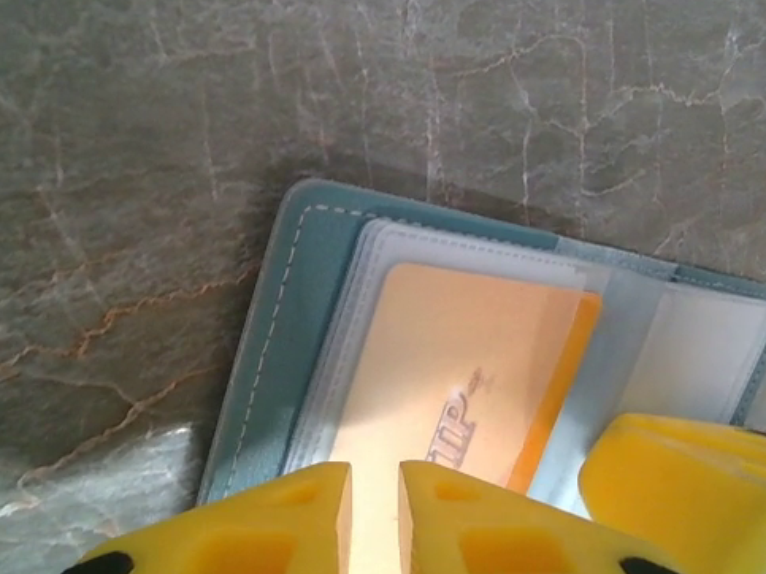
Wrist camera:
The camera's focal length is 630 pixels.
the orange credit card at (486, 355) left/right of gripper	Right
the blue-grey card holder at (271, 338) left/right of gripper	Left
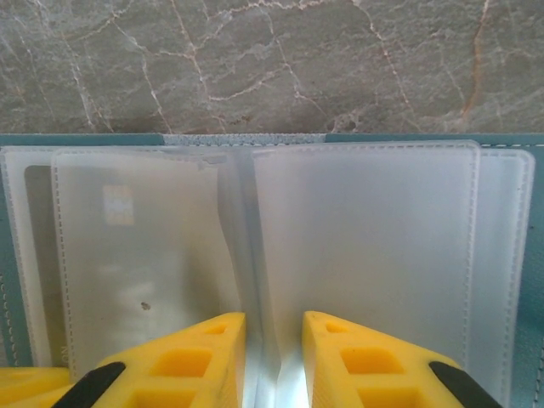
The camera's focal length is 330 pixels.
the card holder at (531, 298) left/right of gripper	Right
